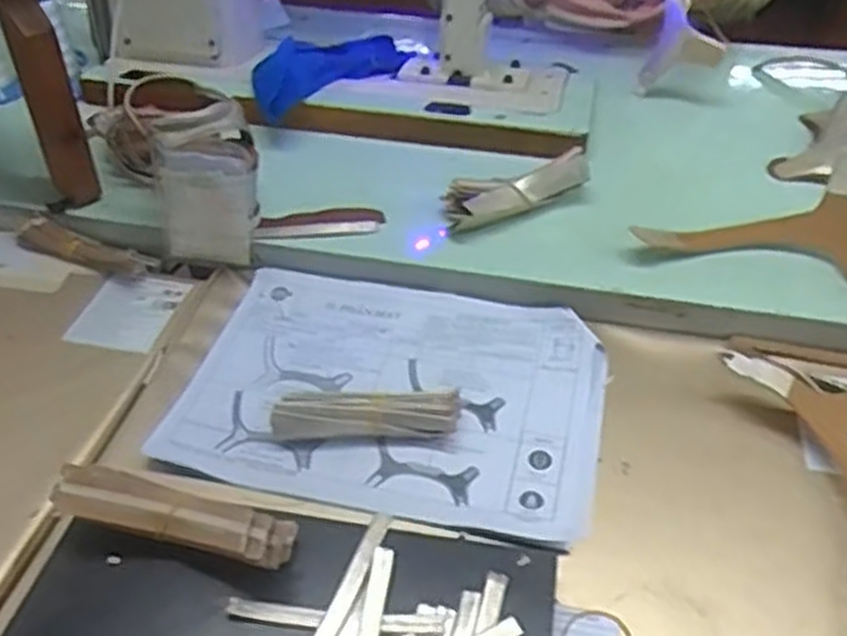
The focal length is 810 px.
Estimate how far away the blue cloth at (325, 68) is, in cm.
90.1
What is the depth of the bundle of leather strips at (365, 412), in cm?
58.0
